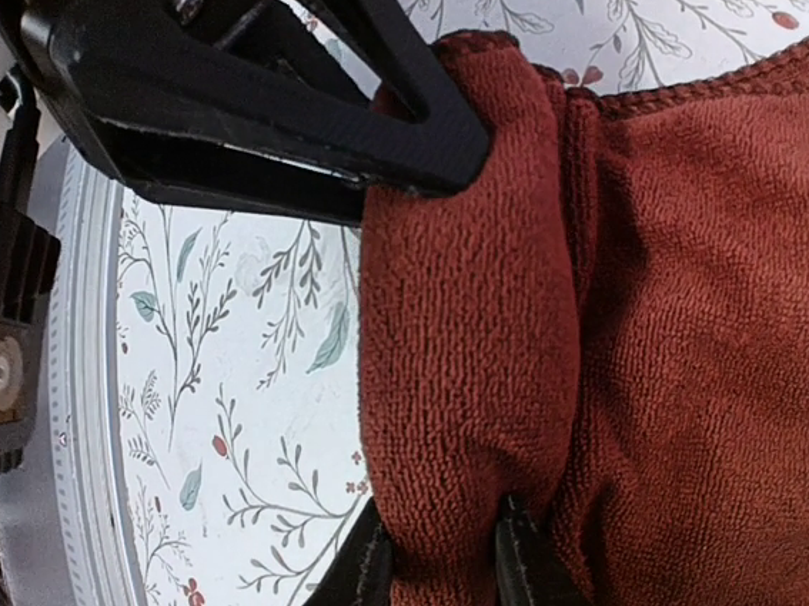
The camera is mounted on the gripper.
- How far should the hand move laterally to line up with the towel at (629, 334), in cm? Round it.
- 4 cm right
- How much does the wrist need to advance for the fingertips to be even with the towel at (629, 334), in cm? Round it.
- roughly 2 cm
